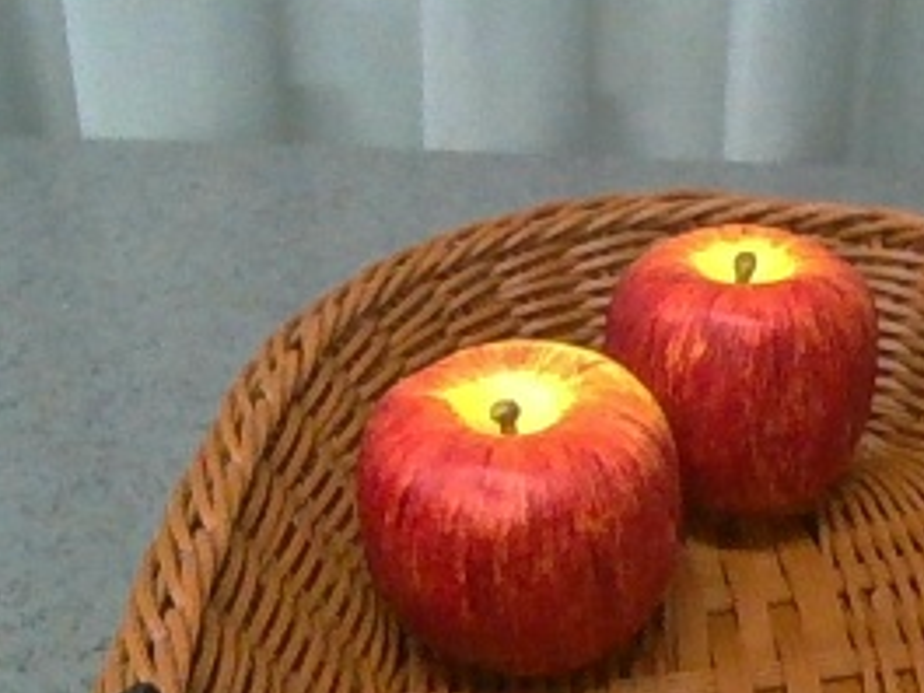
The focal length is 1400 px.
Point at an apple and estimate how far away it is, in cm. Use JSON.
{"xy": [516, 463], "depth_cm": 28.1}
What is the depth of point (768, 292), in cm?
32.9
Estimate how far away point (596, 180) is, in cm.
63.1
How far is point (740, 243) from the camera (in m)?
0.357
